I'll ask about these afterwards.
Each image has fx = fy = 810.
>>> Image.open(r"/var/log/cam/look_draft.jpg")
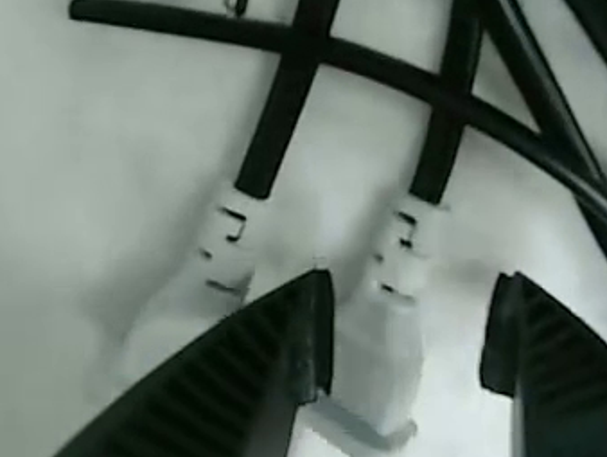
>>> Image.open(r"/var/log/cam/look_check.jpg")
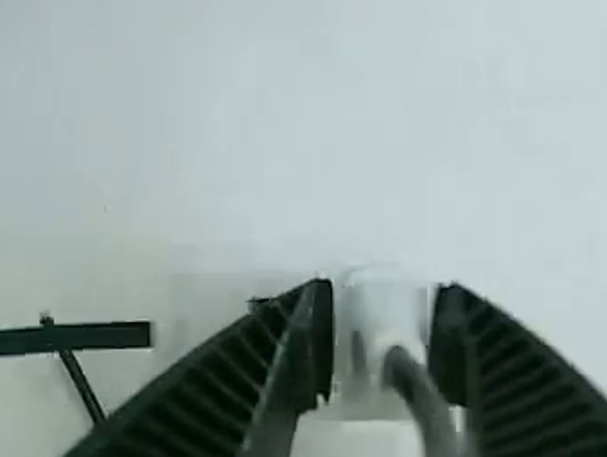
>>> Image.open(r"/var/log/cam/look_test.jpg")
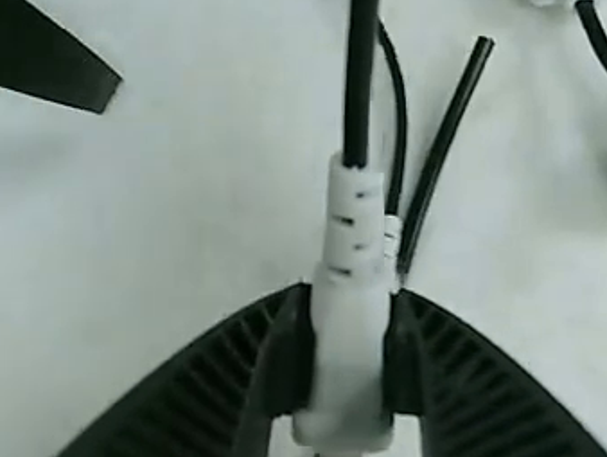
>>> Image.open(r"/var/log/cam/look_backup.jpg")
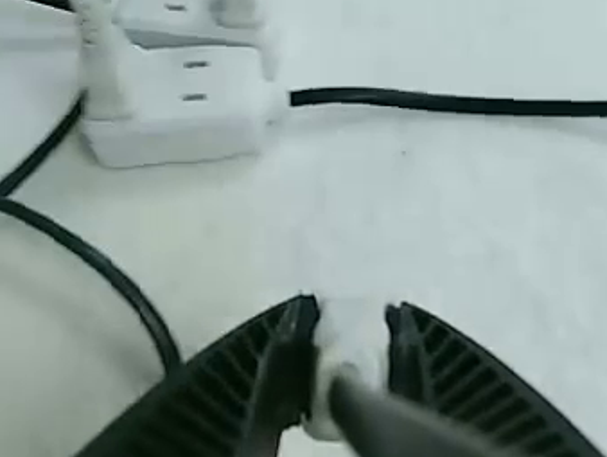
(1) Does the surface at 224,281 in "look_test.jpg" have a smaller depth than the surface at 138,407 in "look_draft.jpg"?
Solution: No.
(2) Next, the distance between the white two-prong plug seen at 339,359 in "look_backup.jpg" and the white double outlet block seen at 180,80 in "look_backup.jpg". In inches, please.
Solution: 5.3 inches.
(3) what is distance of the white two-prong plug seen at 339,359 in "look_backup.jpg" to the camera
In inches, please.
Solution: 4.7 inches.
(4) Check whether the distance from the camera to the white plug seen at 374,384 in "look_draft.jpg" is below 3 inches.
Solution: No.
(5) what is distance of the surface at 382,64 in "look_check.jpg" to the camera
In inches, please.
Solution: 9.9 inches.
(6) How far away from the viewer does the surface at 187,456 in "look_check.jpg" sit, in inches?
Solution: 3.8 inches.
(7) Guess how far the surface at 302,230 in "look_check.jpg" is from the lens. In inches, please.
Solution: 9.3 inches.
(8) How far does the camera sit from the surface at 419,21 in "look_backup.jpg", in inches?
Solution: 10.3 inches.
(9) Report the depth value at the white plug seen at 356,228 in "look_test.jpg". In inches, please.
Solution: 4.7 inches.
